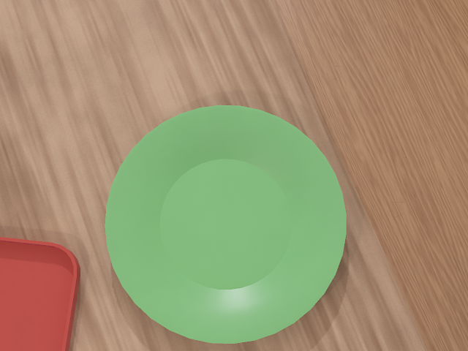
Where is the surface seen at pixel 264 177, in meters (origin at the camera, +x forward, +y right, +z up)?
(0.490, 0.021, -0.001)

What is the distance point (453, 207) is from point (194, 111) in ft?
3.42

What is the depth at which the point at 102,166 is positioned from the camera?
49.4cm

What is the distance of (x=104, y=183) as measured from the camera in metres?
0.49

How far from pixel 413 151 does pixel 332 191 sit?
100.8 centimetres

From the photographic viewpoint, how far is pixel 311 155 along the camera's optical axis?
1.579 ft

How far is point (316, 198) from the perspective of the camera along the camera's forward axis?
1.569 feet

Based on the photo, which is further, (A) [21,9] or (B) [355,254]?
(A) [21,9]

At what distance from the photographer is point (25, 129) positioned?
0.50m

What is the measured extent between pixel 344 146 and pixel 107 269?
101.5 cm

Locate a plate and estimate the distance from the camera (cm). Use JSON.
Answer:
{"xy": [225, 224], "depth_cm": 48.2}

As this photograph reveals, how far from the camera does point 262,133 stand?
487 mm

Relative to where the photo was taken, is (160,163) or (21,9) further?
(21,9)

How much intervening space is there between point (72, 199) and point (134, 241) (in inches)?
2.26

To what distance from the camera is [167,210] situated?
0.48 metres

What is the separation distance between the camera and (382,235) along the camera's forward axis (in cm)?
139.4

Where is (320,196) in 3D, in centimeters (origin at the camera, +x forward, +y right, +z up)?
(47.8, 6.0, -1.4)
